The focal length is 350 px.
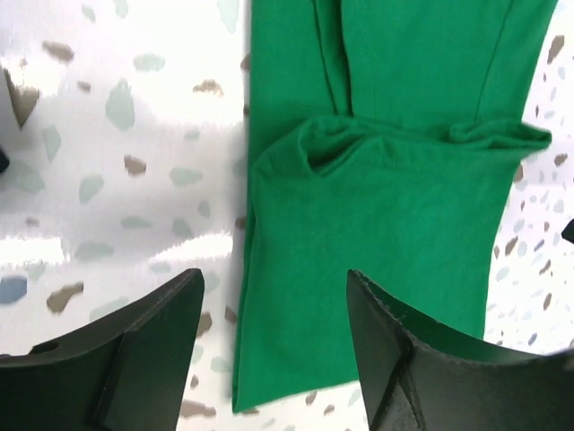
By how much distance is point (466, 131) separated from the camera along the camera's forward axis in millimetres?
223

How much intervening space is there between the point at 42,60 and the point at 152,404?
146 millimetres

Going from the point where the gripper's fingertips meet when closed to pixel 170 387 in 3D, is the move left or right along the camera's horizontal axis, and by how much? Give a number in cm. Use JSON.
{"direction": "left", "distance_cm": 2.9}

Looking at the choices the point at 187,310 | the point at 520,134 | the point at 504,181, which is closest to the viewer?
the point at 187,310

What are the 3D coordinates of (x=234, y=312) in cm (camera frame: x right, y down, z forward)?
(-3.6, 5.8, 21.8)

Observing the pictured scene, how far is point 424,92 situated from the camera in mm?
221

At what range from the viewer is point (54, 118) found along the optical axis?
0.15 meters

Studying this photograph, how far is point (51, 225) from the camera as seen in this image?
0.538ft

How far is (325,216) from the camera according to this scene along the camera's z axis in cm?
21.6

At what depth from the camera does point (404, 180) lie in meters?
0.23

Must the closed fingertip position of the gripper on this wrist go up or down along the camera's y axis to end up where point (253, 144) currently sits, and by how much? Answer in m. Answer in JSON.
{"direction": "up", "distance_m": 0.065}

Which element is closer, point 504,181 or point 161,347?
point 161,347

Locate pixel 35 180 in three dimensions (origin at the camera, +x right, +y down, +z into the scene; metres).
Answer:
(-0.117, -0.017, 0.157)

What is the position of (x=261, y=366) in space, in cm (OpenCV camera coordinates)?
(-2.0, 9.5, 22.3)

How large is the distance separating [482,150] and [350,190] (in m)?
0.09

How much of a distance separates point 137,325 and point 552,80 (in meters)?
0.36

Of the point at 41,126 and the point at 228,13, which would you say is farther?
the point at 228,13

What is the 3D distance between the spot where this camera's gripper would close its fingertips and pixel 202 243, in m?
0.07

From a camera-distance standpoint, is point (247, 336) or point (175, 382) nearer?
point (175, 382)

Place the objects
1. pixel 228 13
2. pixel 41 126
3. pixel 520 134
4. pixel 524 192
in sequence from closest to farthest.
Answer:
1. pixel 41 126
2. pixel 228 13
3. pixel 520 134
4. pixel 524 192

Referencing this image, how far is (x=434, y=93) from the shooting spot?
0.737ft

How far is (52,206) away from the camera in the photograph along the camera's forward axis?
16.2 cm

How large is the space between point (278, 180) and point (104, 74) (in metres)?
0.10

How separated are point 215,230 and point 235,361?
0.09 m

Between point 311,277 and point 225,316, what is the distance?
2.32 inches

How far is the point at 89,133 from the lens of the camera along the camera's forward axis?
161mm

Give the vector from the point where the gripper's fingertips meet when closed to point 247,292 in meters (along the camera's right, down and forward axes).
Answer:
(-0.018, 0.019, 0.059)
